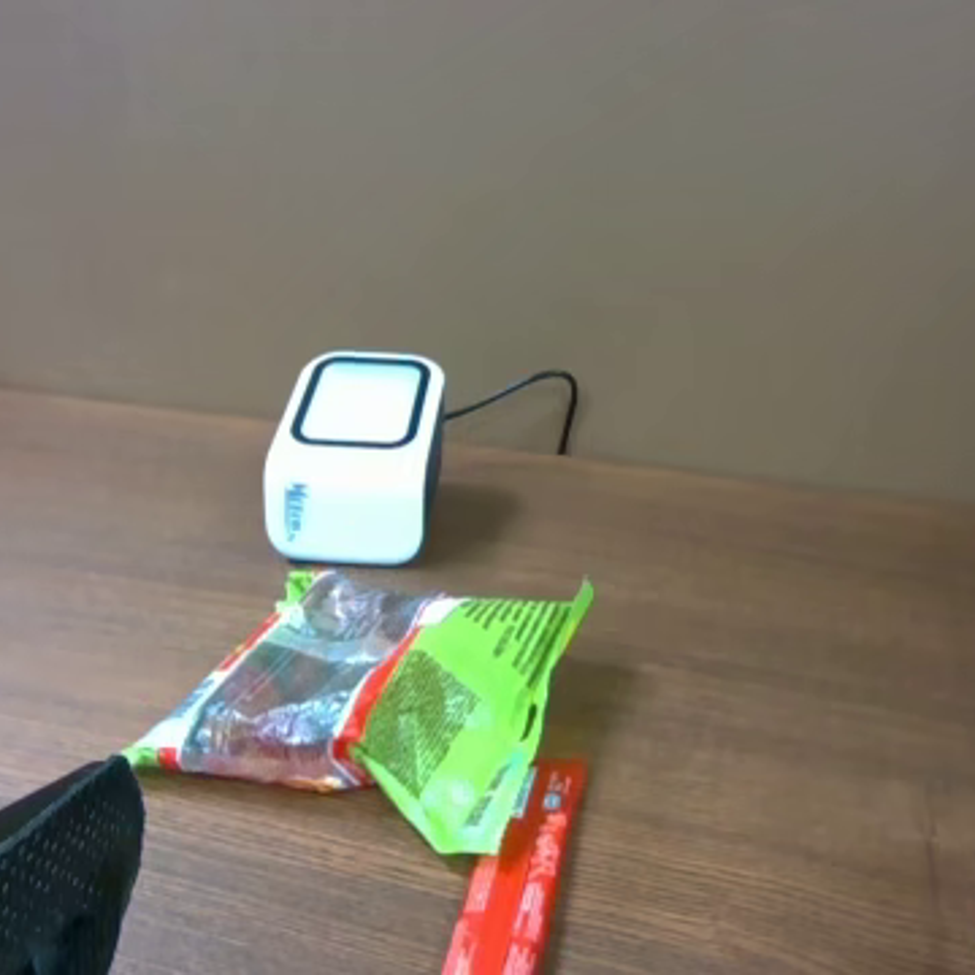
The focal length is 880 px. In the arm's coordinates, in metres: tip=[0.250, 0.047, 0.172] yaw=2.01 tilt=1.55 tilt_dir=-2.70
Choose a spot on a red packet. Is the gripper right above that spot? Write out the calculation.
Red packet: at (513, 881)
Where the gripper would land: below the image
Gap right in the image ≈ -0.009 m
Gap up in the image ≈ 0.145 m
Image right, in the arm's axes = (cos(yaw), sin(yaw)) = (cos(2.01), sin(2.01)) = (-0.425, 0.905)
Image up, in the arm's axes = (-sin(yaw), cos(yaw)) = (-0.905, -0.425)
Move = gap right * image right + gap up * image up = -0.009 * (-0.425, 0.905) + 0.145 * (-0.905, -0.425) = (-0.127, -0.070) m
Goal = tip + move = (0.250, 0.047) + (-0.127, -0.070) = (0.123, -0.023) m
Distance to move = sqrt((-0.127)^2 + (-0.070)^2) = 0.145 m
Lined up (within 0.02 m)? 0.145 >= 0.02, so no
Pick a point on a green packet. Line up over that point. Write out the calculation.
Green packet: at (383, 689)
Where the gripper would land: below the image
Gap right in the image ≈ -0.063 m
Gap up in the image ≈ 0.195 m
Image right, in the arm's axes = (cos(yaw), sin(yaw)) = (cos(2.01), sin(2.01)) = (-0.425, 0.905)
Image up, in the arm's axes = (-sin(yaw), cos(yaw)) = (-0.905, -0.425)
Move = gap right * image right + gap up * image up = -0.063 * (-0.425, 0.905) + 0.195 * (-0.905, -0.425) = (-0.150, -0.140) m
Goal = tip + move = (0.250, 0.047) + (-0.150, -0.140) = (0.100, -0.093) m
Distance to move = sqrt((-0.150)^2 + (-0.140)^2) = 0.205 m
Lined up before the move (within 0.02 m)? 0.205 >= 0.02, so no
